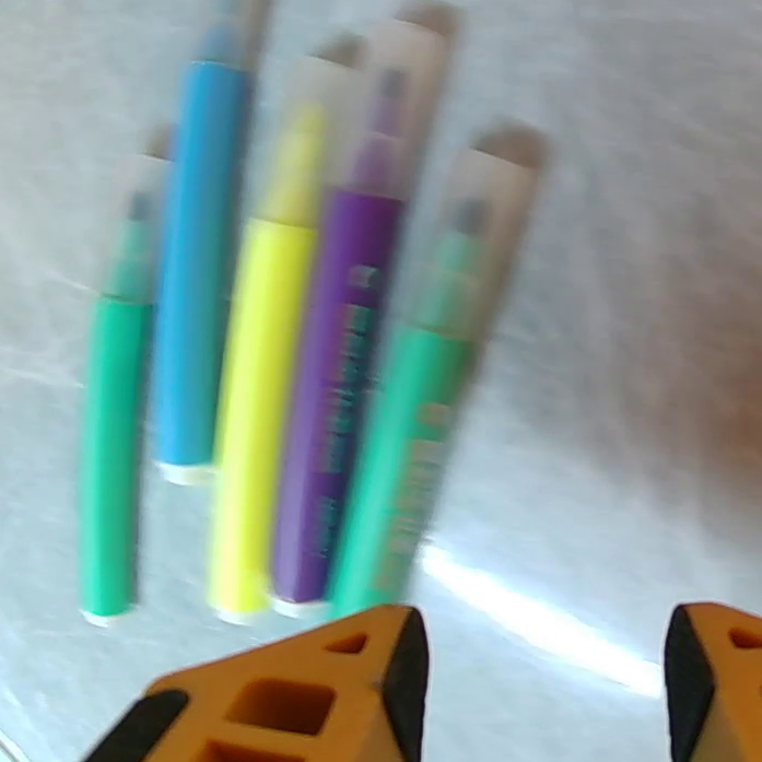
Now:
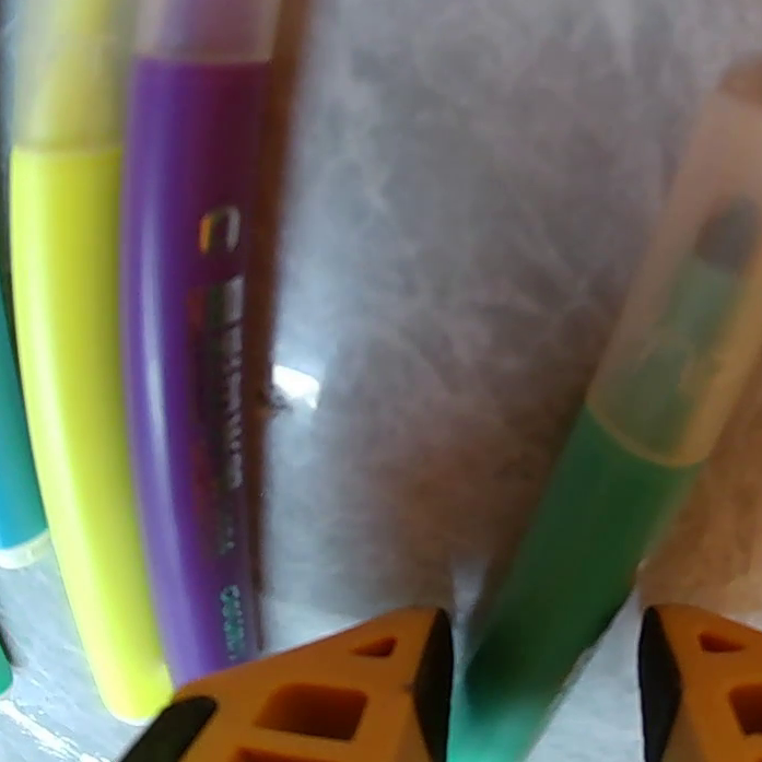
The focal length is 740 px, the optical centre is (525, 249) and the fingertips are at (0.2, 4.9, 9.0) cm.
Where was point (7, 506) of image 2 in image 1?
[189, 439]
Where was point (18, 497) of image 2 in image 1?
[198, 435]
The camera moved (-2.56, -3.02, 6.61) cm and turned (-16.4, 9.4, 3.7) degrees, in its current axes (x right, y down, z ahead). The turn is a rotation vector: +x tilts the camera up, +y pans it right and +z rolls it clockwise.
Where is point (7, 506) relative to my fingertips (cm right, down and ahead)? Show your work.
Match in image 1: (189, 439)
Lens distortion: too large to triangulate
Depth ≈ 8.0 cm
Right of the camera ≈ -7.5 cm
Down from the camera ≈ 3.7 cm
From the fingertips = (right, down, depth) - fingertips = (-7.5, 3.7, 8.0) - (0.2, 4.9, 9.0) = (-7.7, -1.2, -1.0) cm
Between the fingers? no
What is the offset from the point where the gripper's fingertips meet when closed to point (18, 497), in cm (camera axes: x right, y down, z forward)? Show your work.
Match in image 1: (198, 435)
Lens distortion: too large to triangulate
Depth ≈ 8.1 cm
Right of the camera ≈ -7.3 cm
Down from the camera ≈ 3.6 cm
From the fingertips = (right, down, depth) - fingertips = (-7.3, 3.6, 8.1) - (0.2, 4.9, 9.0) = (-7.5, -1.3, -0.9) cm
Between the fingers? no
